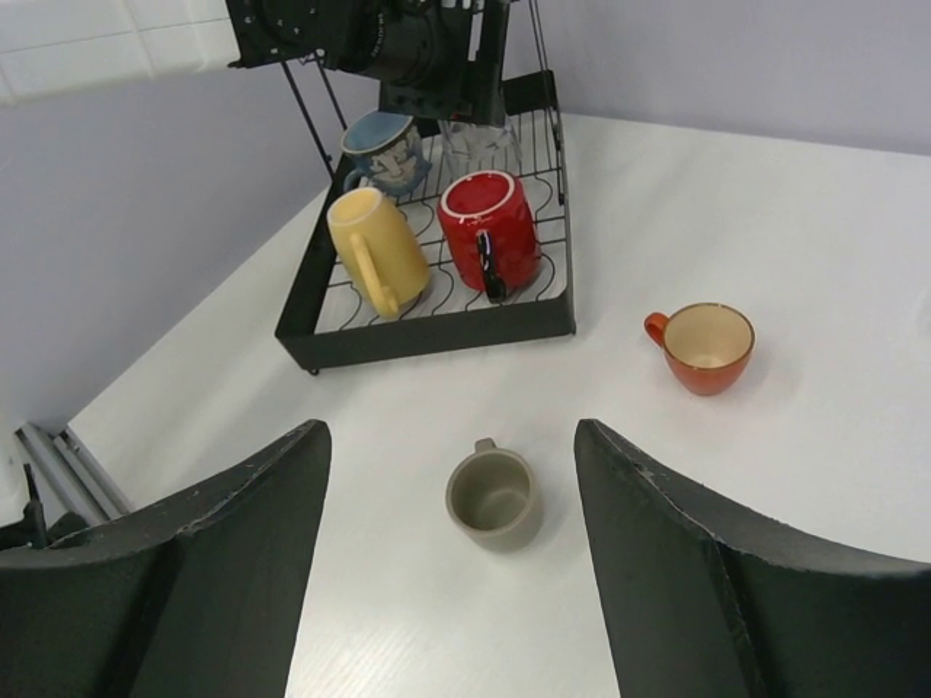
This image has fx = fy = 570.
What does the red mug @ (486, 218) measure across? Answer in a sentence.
The physical width of the red mug @ (486, 218) comes out to 8.1 cm.
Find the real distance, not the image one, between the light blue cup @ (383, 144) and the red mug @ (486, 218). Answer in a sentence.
The red mug @ (486, 218) lies at a distance from the light blue cup @ (383, 144) of about 21.4 cm.
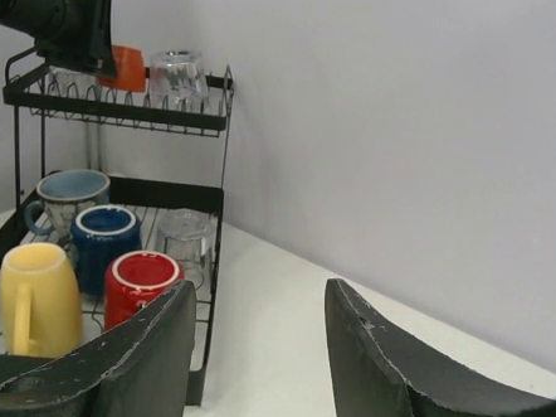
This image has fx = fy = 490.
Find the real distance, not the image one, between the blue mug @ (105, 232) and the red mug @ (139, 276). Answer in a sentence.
The red mug @ (139, 276) lies at a distance from the blue mug @ (105, 232) of about 9.4 cm.
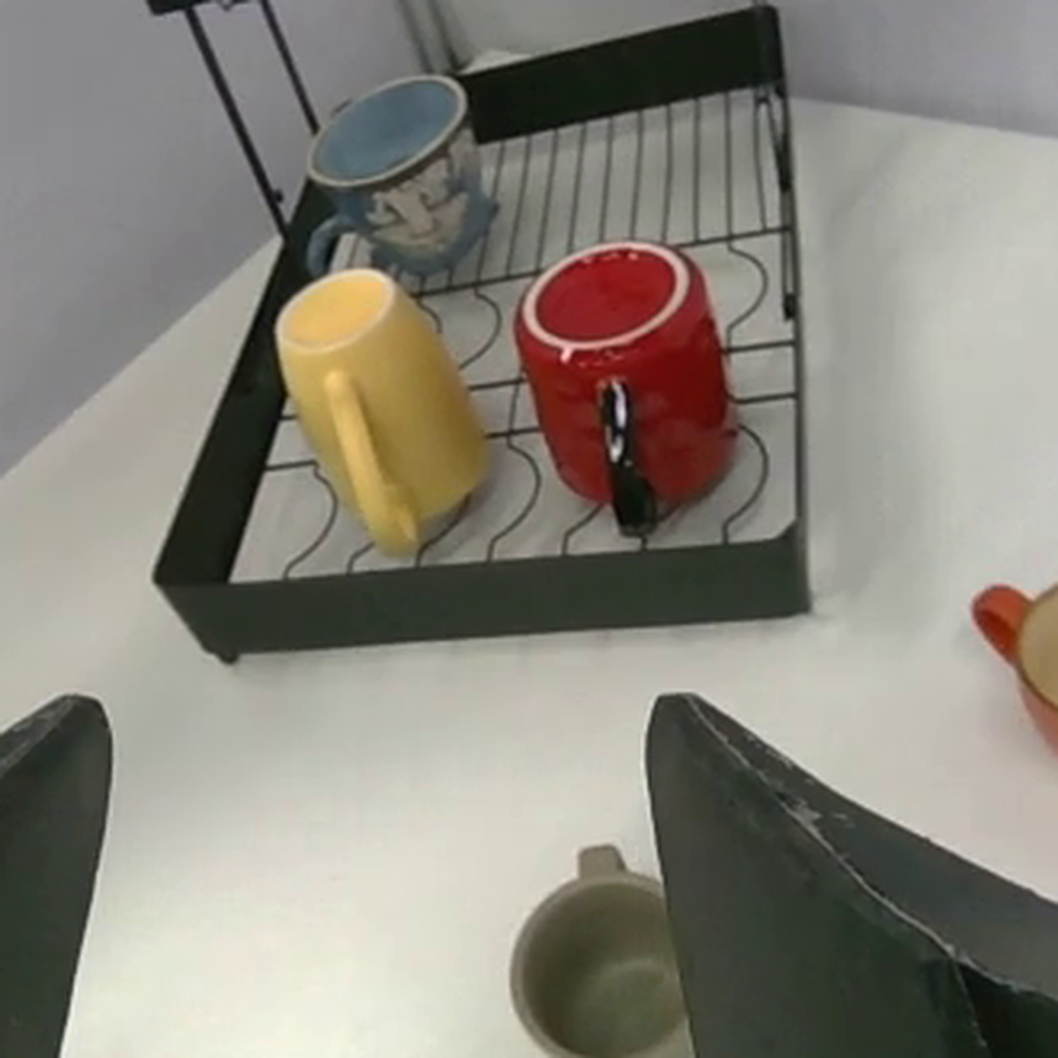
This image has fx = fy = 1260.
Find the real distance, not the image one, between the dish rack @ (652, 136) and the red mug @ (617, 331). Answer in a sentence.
The red mug @ (617, 331) lies at a distance from the dish rack @ (652, 136) of about 30.9 cm.
